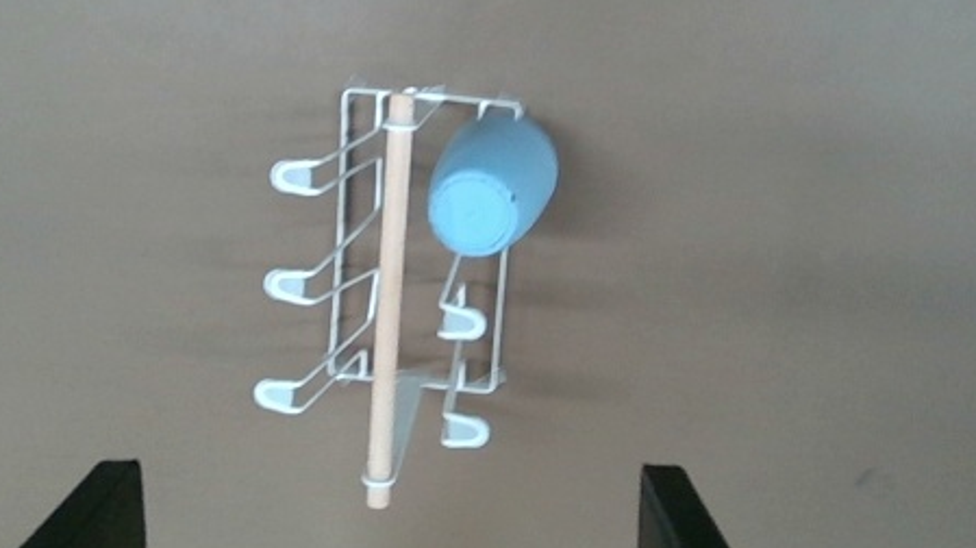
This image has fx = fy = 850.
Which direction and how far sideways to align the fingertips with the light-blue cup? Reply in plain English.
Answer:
Taken left-right from the claw, the light-blue cup is located 4.0cm right.
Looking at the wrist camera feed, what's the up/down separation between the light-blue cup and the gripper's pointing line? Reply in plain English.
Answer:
In the end effector frame, the vertical misalignment between the approach axis and the light-blue cup is 4.8cm up.
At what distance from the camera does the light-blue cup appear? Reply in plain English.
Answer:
In camera coordinates, the light-blue cup has a depth of 48.9cm.
